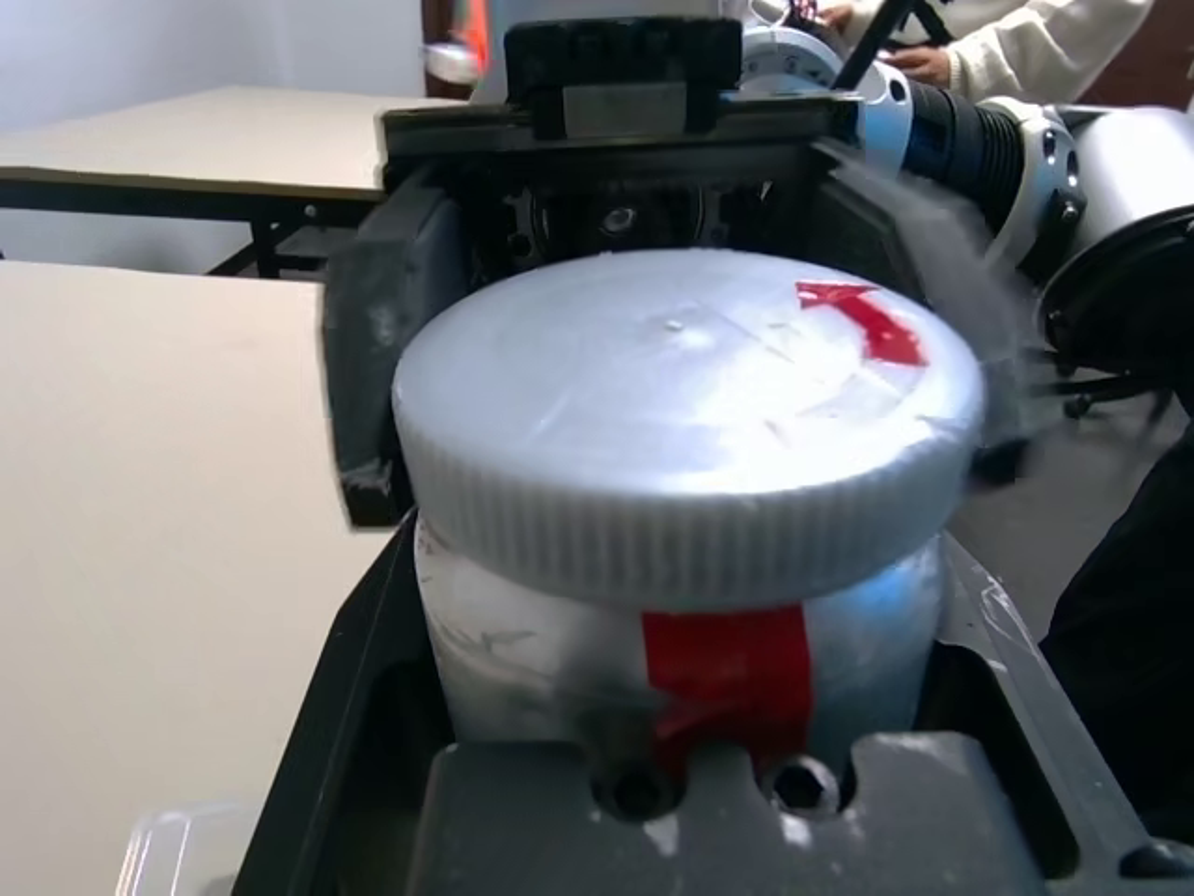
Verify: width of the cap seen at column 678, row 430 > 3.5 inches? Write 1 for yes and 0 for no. 0
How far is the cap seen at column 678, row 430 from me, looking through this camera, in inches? Approx. 2.6 inches.
